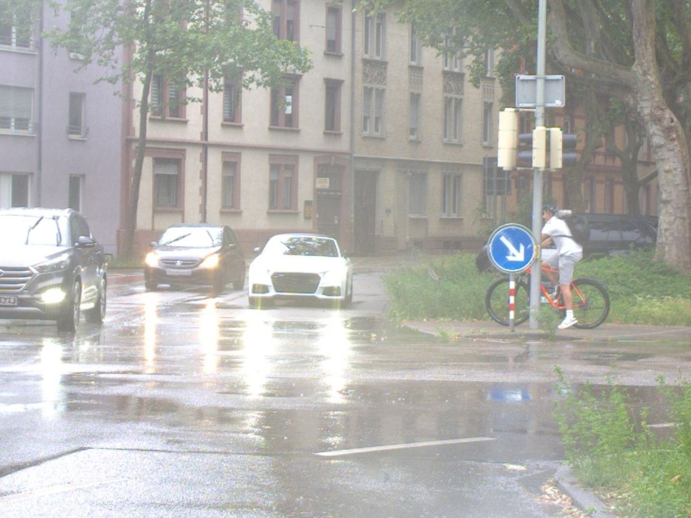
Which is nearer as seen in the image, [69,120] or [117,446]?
[117,446]

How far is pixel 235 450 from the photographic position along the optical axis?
12.5 metres

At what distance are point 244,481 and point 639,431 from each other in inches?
85.4

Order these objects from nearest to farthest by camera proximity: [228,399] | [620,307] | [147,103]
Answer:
[228,399] → [620,307] → [147,103]

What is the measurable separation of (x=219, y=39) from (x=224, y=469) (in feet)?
167

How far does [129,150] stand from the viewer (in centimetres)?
7213

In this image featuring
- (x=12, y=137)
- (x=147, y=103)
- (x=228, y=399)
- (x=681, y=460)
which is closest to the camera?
(x=681, y=460)

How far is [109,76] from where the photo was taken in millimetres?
71059

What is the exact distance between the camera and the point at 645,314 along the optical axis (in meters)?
32.2

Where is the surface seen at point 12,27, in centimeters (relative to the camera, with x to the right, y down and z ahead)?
(-1084, -749, 6628)

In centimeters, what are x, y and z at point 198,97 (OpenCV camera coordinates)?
(-546, -597, 7587)

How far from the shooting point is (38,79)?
222ft

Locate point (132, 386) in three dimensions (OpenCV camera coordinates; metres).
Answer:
(-1.71, 1.03, 16.46)

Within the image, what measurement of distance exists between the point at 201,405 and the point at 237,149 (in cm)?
6347

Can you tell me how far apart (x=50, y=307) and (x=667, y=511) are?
17520 mm

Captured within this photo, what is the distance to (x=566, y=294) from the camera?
30715mm

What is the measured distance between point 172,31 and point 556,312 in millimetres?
38987

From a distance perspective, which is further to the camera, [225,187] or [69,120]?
[225,187]

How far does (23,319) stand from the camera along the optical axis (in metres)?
26.2

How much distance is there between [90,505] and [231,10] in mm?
58961

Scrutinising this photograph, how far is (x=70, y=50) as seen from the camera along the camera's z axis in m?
69.1

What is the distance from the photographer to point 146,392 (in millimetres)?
16252

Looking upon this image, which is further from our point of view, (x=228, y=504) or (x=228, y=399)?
(x=228, y=399)
